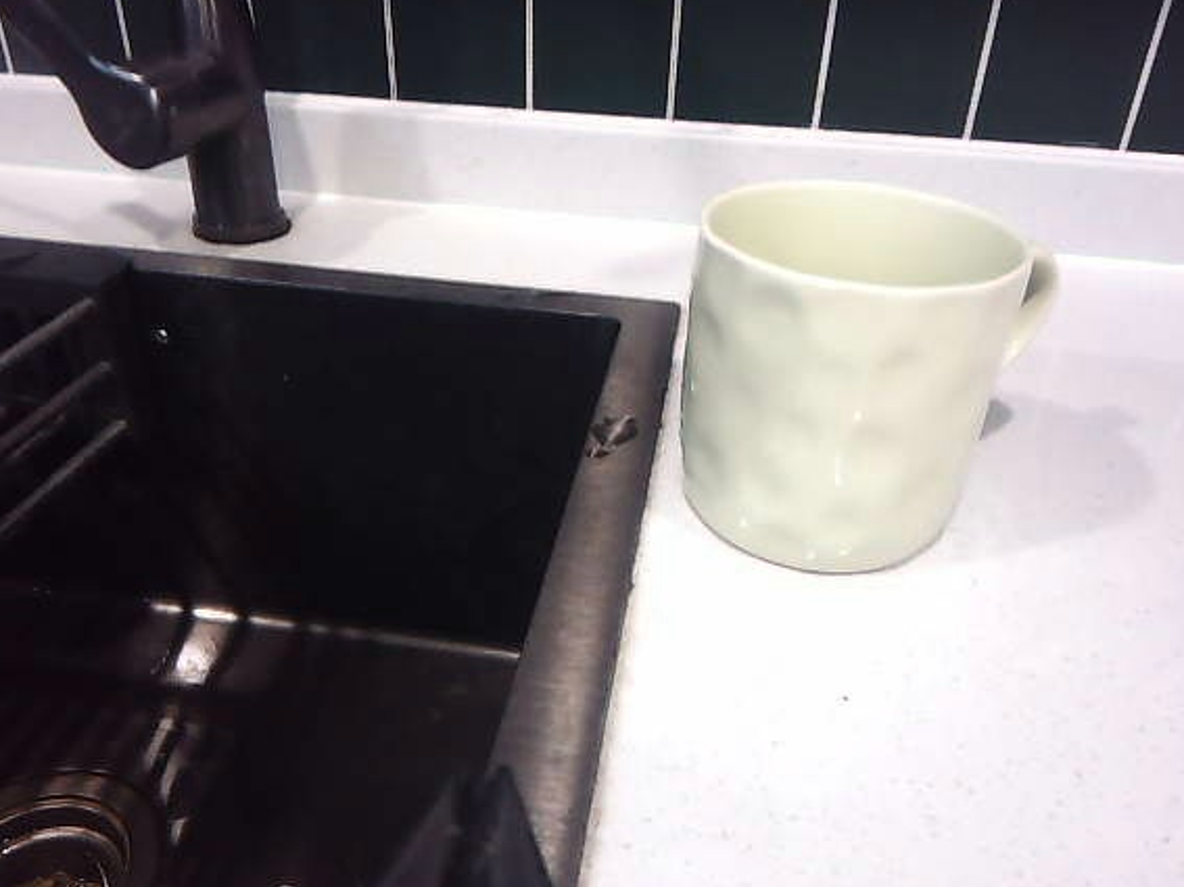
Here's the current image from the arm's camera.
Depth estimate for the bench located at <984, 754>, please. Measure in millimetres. The distance between the lens and the bench located at <984, 754> is 226 millimetres.
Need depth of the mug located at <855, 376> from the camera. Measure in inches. The distance between the lens and the mug located at <855, 376> is 9.7 inches.
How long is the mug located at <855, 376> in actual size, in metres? The overall length of the mug located at <855, 376> works out to 0.122 metres.
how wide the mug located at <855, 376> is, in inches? From the image, the width of the mug located at <855, 376> is estimated at 3.3 inches.
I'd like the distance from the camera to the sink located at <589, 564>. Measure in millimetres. The z-distance from the camera to the sink located at <589, 564> is 277 millimetres.
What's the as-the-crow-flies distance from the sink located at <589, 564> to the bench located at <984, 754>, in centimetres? The vector from the sink located at <589, 564> to the bench located at <984, 754> has a length of 11.3 centimetres.
